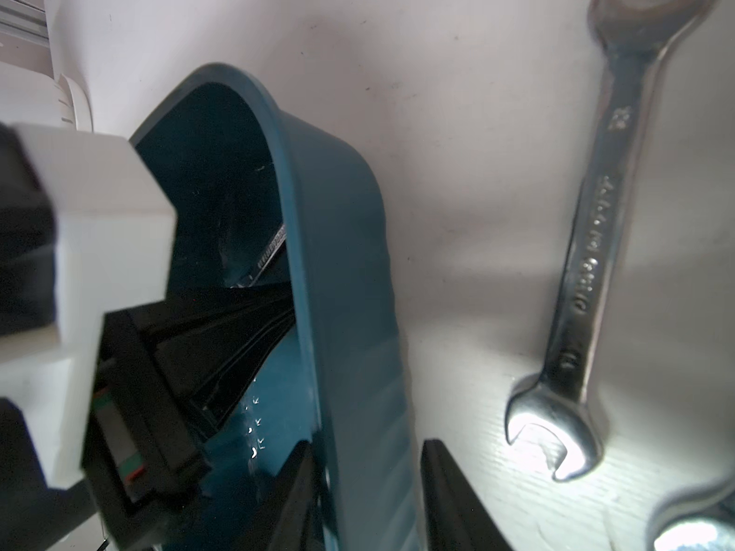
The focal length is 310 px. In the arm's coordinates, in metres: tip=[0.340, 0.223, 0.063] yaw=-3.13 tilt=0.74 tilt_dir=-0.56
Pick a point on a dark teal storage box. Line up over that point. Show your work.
Dark teal storage box: at (286, 165)
Spot straight below the gripper: (366, 456)
Offset right in the picture ≈ -0.017 m
Offset up in the picture ≈ 0.080 m
Picture right, in the arm's axes = (cos(yaw), sin(yaw)) = (cos(-3.13), sin(-3.13)) = (-1.000, -0.012)
Picture up, in the arm's axes = (-sin(yaw), cos(yaw)) = (0.012, -1.000)
Move = offset right · picture right + offset up · picture up = -0.017 · (-1.000, -0.012) + 0.080 · (0.012, -1.000) = (0.018, -0.080) m
Target = tip + move = (0.340, 0.223) + (0.018, -0.080) = (0.358, 0.143) m
Length of the move = √(0.018² + (-0.080)²) = 0.082 m
Lined up before moving (within 0.02 m)? 0.082 ≥ 0.02, so no
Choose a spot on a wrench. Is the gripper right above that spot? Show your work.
Wrench: at (636, 33)
Spot straight below the gripper: (366, 456)
Offset right in the picture ≈ 0.057 m
Offset up in the picture ≈ 0.114 m
Picture right, in the arm's axes = (cos(yaw), sin(yaw)) = (cos(-3.13), sin(-3.13)) = (-1.000, -0.012)
Picture up, in the arm's axes = (-sin(yaw), cos(yaw)) = (0.012, -1.000)
Move = offset right · picture right + offset up · picture up = 0.057 · (-1.000, -0.012) + 0.114 · (0.012, -1.000) = (-0.056, -0.115) m
Target = tip + move = (0.340, 0.223) + (-0.056, -0.115) = (0.284, 0.108) m
Length of the move = √((-0.056)² + (-0.115)²) = 0.128 m
Lined up (within 0.02 m)? 0.128 ≥ 0.02, so no
